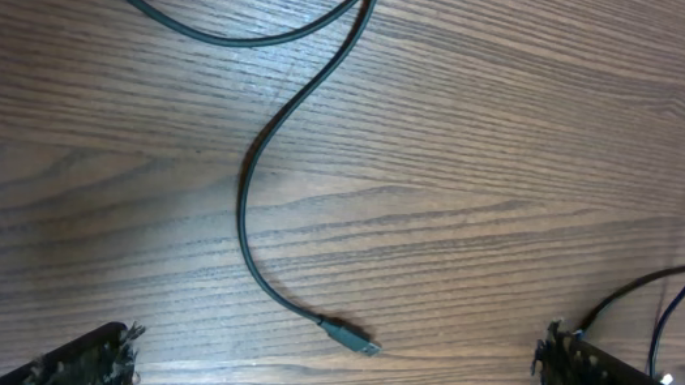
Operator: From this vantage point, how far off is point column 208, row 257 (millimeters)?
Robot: Close to 231 millimeters.
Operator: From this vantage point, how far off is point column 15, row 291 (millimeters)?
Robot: Close to 204 millimeters.
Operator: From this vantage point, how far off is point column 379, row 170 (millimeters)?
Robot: Close to 250 millimeters.
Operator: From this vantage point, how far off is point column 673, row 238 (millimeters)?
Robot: Close to 368 millimeters.
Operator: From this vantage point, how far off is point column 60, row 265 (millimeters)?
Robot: Close to 207 millimeters.
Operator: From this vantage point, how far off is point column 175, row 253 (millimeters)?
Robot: Close to 225 millimeters.
